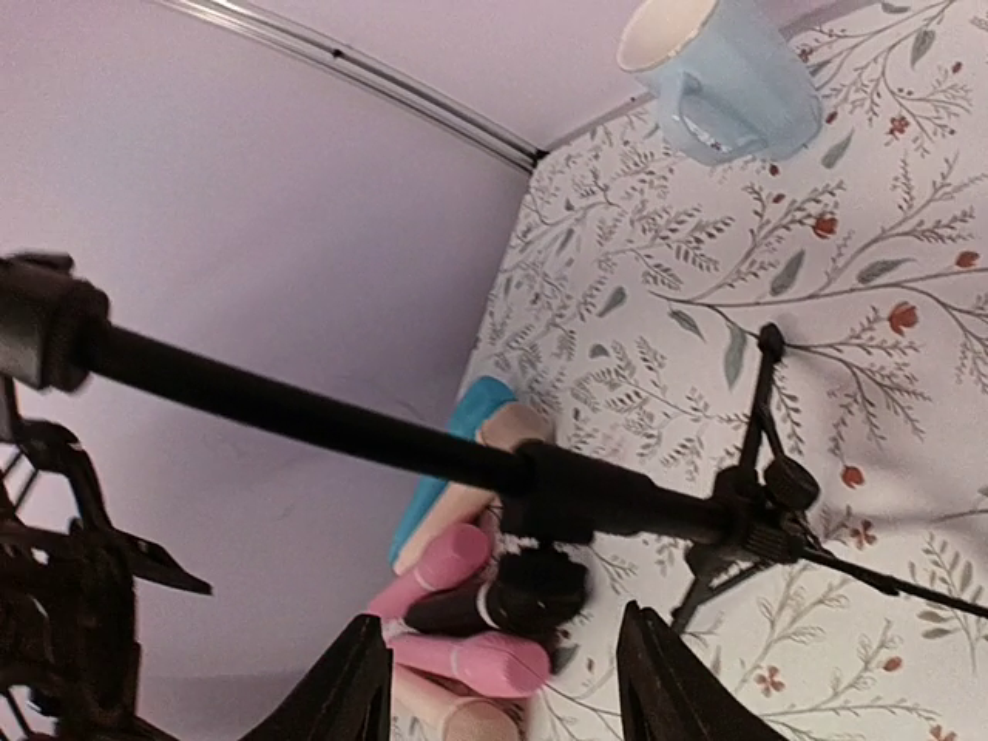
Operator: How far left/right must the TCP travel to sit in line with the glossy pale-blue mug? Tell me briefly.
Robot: That's 12.0 centimeters right.
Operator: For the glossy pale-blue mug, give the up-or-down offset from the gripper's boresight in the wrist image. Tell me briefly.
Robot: You need 11.8 centimeters up.
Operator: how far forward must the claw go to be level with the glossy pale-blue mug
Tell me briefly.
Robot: Around 19.6 centimeters to go.
